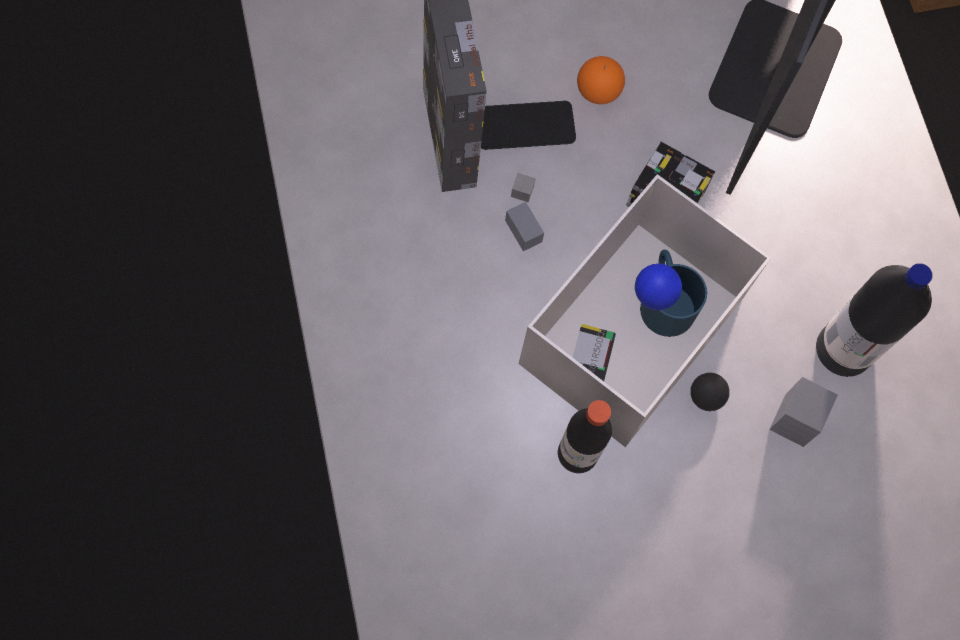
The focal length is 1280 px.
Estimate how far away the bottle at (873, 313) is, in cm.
175.5
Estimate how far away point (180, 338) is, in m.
2.576
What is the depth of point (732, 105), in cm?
205.9
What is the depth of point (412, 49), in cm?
207.6
